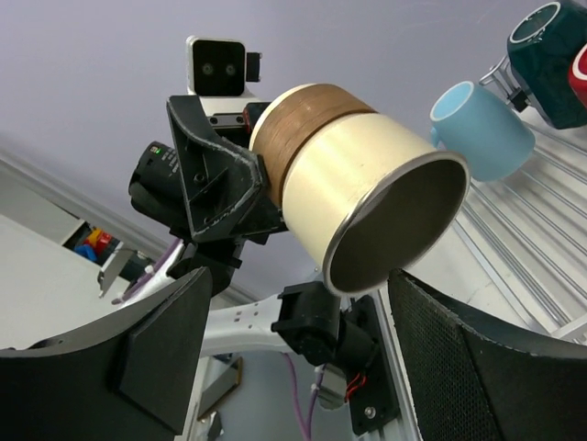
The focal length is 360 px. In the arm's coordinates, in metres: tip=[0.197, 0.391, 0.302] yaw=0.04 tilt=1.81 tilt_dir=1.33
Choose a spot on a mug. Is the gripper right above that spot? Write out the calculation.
Mug: pixel (368, 197)
Where the gripper would land: (329, 291)
Error right in the picture ≈ 0.044 m
Error up in the picture ≈ -0.006 m, after correcting for the viewing angle (in raw pixels, the point is above the landing spot)
Picture right, in the arm's axes = (cos(yaw), sin(yaw)) = (cos(0.04), sin(0.04)) = (0.999, 0.040)
Picture up, in the arm's axes = (-sin(yaw), cos(yaw)) = (-0.040, 0.999)
Move = error right · picture right + error up · picture up = 0.044 · (0.999, 0.040) + (-0.006) · (-0.040, 0.999) = (0.044, -0.004) m
New position = tip + move = (0.197, 0.391) + (0.044, -0.004) = (0.241, 0.387) m
Distance to move = √(0.044² + (-0.004)²) = 0.044 m
Lined up (within 0.02 m)? 0.044 ≥ 0.02, so no
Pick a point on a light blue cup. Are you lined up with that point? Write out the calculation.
Light blue cup: pixel (475, 126)
Where the gripper would land: (329, 291)
Error right in the picture ≈ 0.118 m
Error up in the picture ≈ 0.273 m
Picture right, in the arm's axes = (cos(yaw), sin(yaw)) = (cos(0.04), sin(0.04)) = (0.999, 0.040)
Picture up, in the arm's axes = (-sin(yaw), cos(yaw)) = (-0.040, 0.999)
Move = error right · picture right + error up · picture up = 0.118 · (0.999, 0.040) + 0.273 · (-0.040, 0.999) = (0.107, 0.277) m
New position = tip + move = (0.197, 0.391) + (0.107, 0.277) = (0.304, 0.668) m
Distance to move = √(0.107² + 0.277²) = 0.297 m
Lined up (within 0.02 m)? 0.297 ≥ 0.02, so no
